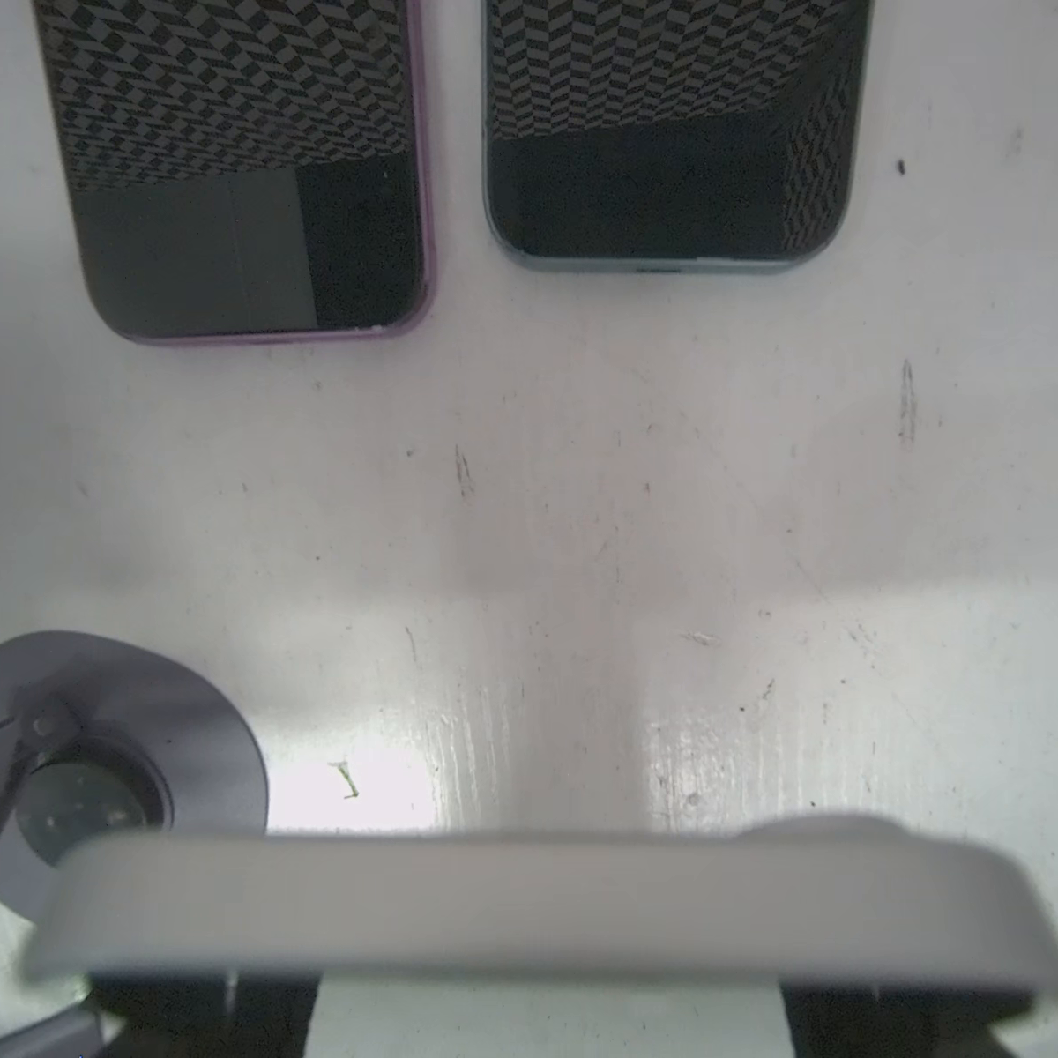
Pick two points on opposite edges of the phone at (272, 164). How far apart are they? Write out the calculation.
Real span ≈ 7.2 cm
Endpoints: (65, 175), (423, 157)
Apparent span = √((423 - 65)² + (175 - 157)²) = 358 px
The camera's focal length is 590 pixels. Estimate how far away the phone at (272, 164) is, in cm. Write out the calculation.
Distance from the camera = focal length × real span / apparent span = 590 × 7.2 / 358 = 11.9 cm
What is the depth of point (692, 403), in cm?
13.0
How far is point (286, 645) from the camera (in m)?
0.143
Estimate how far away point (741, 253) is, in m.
0.118
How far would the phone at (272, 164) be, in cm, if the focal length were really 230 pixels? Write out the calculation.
Distance from the camera = focal length × real span / apparent span = 230 × 7.2 / 358 = 4.6 cm
